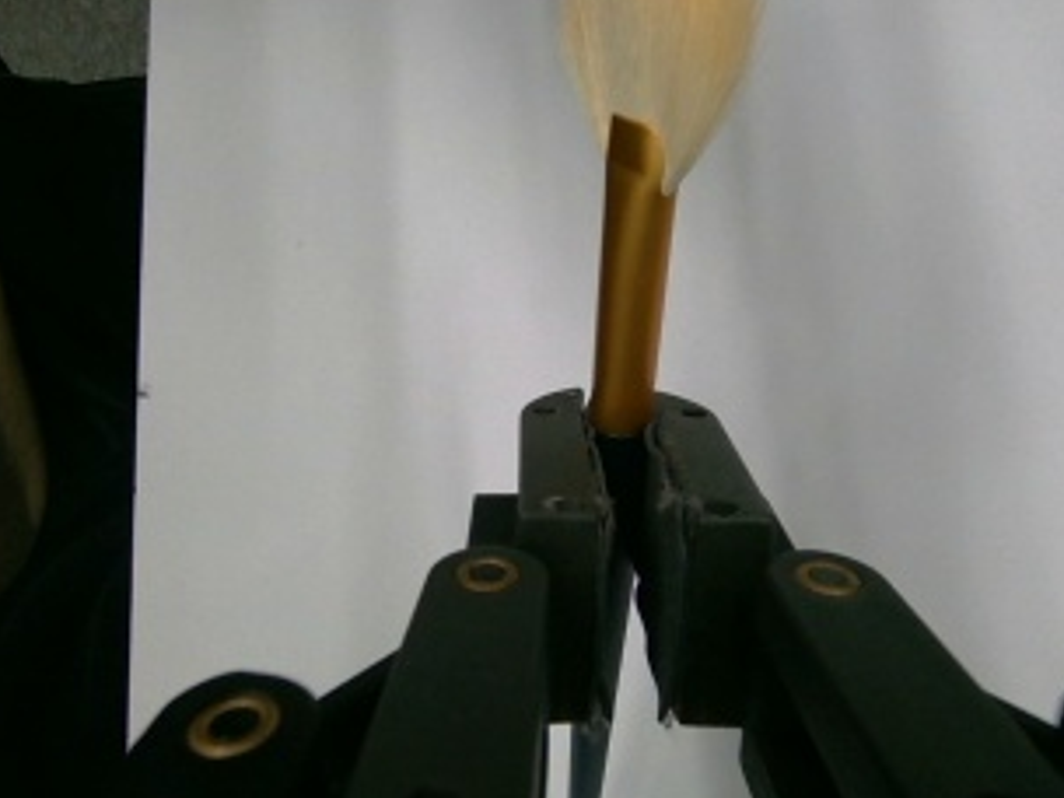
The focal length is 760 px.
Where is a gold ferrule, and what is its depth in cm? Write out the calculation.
Position in the image: (631, 281)
Endpoints: (625, 436), (643, 129)
Apparent size = √((643 − 625)² + (436 − 129)²) = 308 px
Real size ≈ 3.9 cm
Depth = focal length × real size / apparent size = 760 × 3.9 / 308 = 9.6 cm
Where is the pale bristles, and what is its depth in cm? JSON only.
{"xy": [659, 43], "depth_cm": 8.1}
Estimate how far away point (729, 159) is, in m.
0.216
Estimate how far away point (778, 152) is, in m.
0.216
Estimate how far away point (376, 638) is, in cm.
18.8
